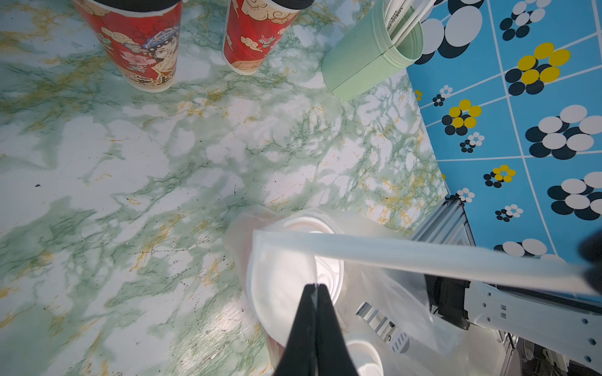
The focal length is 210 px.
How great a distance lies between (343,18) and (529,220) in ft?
2.24

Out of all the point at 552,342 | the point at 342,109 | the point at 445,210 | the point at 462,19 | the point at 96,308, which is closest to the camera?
the point at 96,308

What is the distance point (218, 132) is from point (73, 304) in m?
0.24

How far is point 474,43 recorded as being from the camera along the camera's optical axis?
1.675 ft

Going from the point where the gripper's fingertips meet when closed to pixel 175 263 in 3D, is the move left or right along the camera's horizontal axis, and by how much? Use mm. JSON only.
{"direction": "left", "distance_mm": 175}

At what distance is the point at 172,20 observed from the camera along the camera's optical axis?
0.18 meters

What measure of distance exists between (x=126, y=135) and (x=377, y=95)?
492 mm

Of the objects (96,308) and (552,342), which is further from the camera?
(552,342)

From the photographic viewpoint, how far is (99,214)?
0.24 m

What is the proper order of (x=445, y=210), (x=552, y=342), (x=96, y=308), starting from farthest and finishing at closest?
(x=445, y=210)
(x=552, y=342)
(x=96, y=308)

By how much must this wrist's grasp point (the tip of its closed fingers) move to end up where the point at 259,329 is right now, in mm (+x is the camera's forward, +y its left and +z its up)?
(223, 77, -166)

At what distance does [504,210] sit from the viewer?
0.60m

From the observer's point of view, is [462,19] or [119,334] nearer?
[119,334]

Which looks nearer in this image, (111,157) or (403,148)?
(111,157)

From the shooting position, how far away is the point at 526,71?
46.3cm

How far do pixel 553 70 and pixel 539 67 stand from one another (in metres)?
0.02

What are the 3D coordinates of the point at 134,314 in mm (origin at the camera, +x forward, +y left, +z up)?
(246, 207, -151)

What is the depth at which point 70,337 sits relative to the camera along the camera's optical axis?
219 mm

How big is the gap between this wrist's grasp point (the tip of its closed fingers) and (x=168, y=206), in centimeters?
25.7

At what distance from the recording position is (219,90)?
0.32 meters

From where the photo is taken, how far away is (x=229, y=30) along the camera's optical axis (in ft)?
0.91

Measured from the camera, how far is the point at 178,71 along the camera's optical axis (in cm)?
29.4

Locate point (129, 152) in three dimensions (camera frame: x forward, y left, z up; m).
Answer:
(0.257, 0.223, 0.028)

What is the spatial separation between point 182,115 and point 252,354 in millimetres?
339

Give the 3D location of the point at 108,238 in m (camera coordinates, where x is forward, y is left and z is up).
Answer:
(0.241, 0.232, -0.066)

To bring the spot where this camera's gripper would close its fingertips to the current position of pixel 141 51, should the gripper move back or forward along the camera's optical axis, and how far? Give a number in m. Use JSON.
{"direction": "forward", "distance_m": 0.097}

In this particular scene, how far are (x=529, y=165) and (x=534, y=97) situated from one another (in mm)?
156
